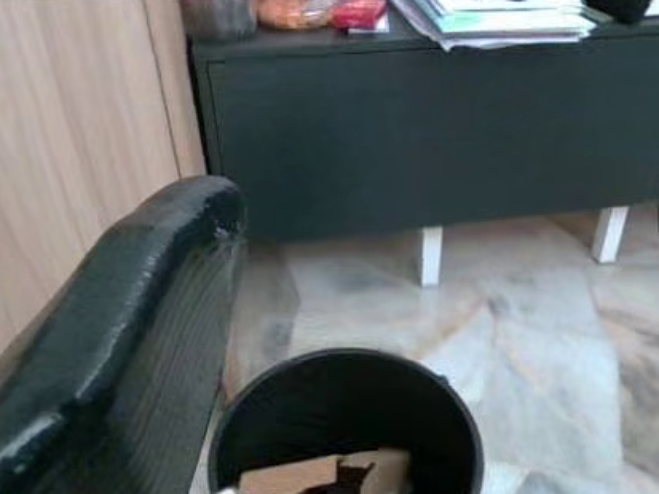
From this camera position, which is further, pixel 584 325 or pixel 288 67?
pixel 584 325

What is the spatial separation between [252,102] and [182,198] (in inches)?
34.49

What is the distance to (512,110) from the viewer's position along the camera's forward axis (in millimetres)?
978

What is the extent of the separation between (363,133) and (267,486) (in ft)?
1.73

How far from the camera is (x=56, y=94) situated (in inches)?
28.85

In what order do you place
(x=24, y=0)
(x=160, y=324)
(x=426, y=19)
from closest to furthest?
1. (x=160, y=324)
2. (x=24, y=0)
3. (x=426, y=19)

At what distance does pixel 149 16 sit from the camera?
0.69 metres

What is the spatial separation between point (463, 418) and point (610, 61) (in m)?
0.59

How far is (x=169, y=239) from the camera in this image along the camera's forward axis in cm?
7.2

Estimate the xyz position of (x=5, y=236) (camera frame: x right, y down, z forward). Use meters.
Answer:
(-0.400, -0.014, 0.831)

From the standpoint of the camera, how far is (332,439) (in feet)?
2.95

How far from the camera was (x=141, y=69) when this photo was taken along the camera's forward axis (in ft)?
2.38

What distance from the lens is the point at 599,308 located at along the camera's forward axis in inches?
48.84

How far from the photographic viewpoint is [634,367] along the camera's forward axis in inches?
44.13

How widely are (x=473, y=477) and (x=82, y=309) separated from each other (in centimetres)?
68.8

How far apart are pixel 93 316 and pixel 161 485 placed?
0.02 meters

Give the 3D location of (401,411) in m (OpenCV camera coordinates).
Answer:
(0.095, 0.215, 0.848)

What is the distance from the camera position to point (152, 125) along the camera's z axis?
76.6 centimetres

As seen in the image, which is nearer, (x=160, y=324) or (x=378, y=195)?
(x=160, y=324)

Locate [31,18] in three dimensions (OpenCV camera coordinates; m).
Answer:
(-0.308, -0.238, 0.683)

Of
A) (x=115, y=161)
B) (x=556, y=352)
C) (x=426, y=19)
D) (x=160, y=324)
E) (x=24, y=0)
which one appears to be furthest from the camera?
(x=556, y=352)

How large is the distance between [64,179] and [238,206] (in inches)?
30.18

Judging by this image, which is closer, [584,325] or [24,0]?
[24,0]
